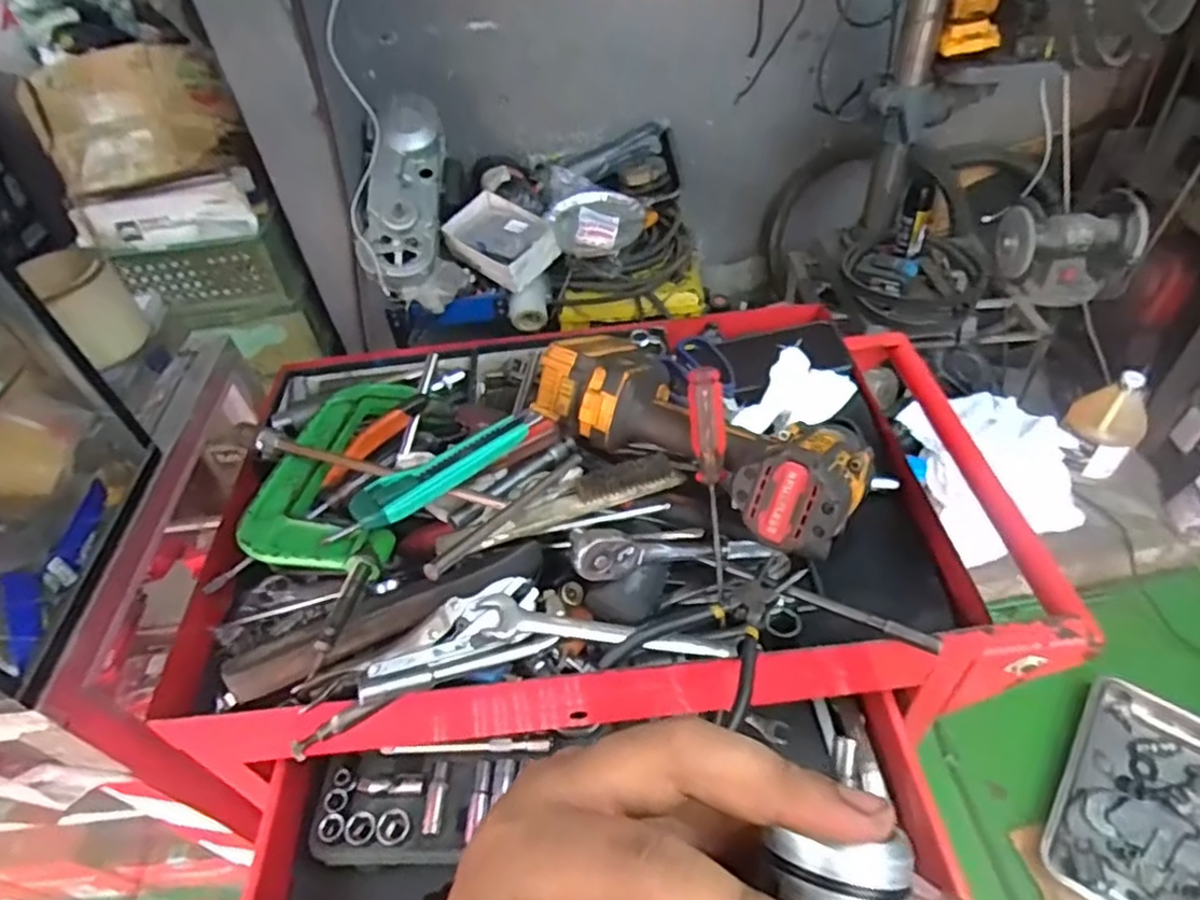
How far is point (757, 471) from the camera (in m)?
0.516
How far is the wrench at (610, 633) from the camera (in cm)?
50.8
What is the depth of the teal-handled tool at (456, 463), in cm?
51.6
